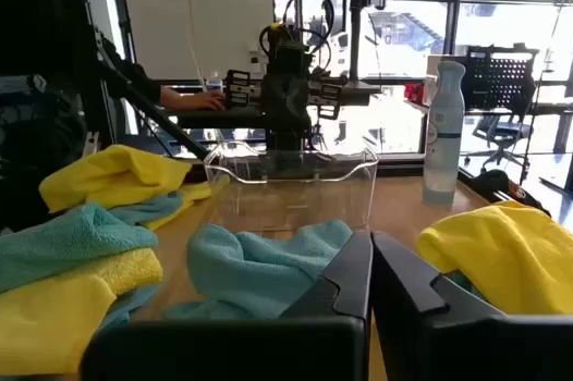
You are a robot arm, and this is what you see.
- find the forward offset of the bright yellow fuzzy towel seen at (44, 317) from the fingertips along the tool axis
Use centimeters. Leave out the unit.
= 13.0
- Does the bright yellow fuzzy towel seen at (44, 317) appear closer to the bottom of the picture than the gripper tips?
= yes
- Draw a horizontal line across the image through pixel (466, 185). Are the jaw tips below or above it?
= below
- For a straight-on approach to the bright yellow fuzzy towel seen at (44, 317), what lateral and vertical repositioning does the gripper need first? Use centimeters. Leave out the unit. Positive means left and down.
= 24.8, 14.2
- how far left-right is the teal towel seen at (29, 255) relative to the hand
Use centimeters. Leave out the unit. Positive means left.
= 29.0
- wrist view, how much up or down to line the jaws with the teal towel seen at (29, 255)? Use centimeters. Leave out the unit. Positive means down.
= 11.4
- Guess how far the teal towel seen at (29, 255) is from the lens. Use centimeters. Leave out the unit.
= 31.6
